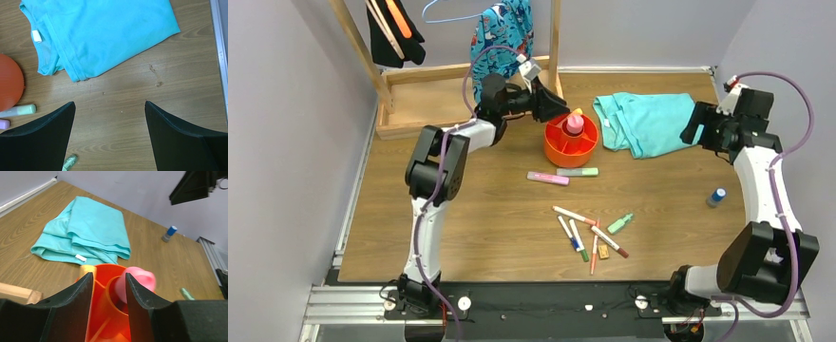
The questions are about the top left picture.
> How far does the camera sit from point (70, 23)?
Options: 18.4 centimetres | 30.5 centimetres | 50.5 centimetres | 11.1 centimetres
30.5 centimetres
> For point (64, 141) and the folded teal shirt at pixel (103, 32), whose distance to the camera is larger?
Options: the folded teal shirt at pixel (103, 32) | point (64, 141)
the folded teal shirt at pixel (103, 32)
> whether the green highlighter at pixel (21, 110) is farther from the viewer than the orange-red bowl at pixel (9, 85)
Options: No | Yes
Yes
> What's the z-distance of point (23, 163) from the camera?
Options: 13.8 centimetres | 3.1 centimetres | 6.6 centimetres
6.6 centimetres
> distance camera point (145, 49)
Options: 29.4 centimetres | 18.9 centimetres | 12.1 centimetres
29.4 centimetres
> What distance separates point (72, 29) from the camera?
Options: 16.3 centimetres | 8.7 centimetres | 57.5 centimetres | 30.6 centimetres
30.6 centimetres
